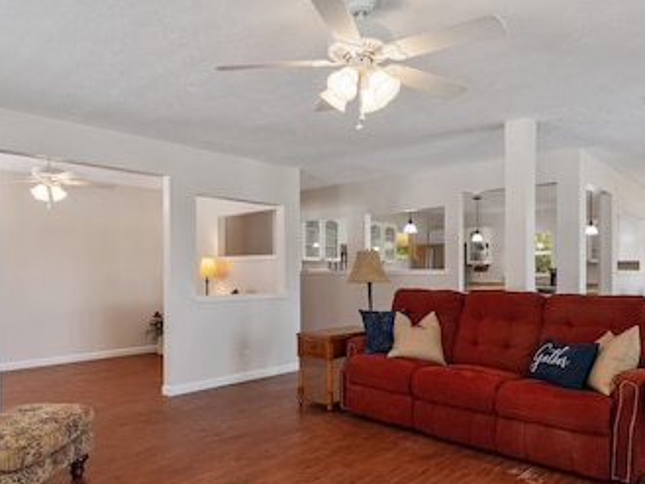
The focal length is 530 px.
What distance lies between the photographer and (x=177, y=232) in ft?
17.7

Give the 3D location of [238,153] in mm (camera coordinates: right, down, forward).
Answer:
(-929, -964, 5913)

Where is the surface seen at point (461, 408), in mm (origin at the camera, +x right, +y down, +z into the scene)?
(959, 1152, 3622)

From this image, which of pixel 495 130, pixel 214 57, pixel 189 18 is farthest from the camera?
pixel 495 130

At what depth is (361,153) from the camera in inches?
233

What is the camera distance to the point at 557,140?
5.19m

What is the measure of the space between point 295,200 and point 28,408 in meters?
4.17

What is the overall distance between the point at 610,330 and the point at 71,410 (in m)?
3.46

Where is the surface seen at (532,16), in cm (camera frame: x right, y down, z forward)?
(107, -114, 274)

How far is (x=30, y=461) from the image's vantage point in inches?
104

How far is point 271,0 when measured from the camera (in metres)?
2.57

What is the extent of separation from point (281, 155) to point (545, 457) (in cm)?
405

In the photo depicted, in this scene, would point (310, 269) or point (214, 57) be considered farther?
point (310, 269)

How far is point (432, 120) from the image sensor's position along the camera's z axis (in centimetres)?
464

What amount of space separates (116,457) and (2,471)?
100 centimetres

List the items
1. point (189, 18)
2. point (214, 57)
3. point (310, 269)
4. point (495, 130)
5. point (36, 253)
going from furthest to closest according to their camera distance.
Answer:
point (310, 269) → point (36, 253) → point (495, 130) → point (214, 57) → point (189, 18)

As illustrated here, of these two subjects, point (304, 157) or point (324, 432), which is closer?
point (324, 432)

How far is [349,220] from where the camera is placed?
7883mm

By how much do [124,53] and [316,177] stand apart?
431 cm

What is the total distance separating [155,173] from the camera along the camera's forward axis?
529cm

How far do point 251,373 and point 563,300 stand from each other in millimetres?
3517

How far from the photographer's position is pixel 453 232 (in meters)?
6.54
